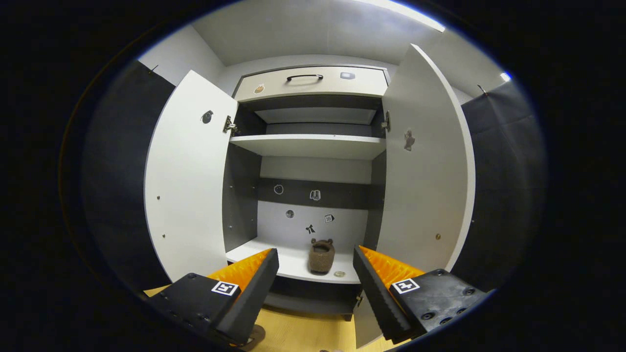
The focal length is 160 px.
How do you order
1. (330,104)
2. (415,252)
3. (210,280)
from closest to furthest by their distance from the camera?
(210,280), (415,252), (330,104)

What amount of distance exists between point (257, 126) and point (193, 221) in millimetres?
506

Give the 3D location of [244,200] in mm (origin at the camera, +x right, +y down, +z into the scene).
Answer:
(-278, 92, 577)

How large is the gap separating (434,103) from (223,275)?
0.308 m

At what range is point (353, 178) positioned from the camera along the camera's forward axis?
646 mm

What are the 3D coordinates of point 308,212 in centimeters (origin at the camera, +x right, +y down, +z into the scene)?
(-2.4, 16.0, 65.9)

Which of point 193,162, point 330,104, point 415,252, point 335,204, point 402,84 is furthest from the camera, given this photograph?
point 335,204

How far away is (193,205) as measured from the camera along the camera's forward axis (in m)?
0.311

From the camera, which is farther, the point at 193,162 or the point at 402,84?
the point at 193,162

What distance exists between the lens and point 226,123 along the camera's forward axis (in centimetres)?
41.0

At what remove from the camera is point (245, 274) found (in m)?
0.088

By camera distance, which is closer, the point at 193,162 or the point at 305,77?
the point at 193,162

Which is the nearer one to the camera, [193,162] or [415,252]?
[415,252]

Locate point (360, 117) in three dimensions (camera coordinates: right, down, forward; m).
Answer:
(0.193, -0.296, 0.581)

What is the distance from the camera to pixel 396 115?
0.951 ft

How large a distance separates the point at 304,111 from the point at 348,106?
7.21 inches

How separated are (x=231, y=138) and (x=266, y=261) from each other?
47.5 cm

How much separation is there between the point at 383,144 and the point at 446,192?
308 millimetres

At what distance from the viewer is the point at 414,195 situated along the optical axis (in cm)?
21.7

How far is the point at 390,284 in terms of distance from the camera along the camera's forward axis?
0.226 ft

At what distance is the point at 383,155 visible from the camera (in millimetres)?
465

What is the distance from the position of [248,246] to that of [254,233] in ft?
0.354

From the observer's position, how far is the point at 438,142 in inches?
5.85
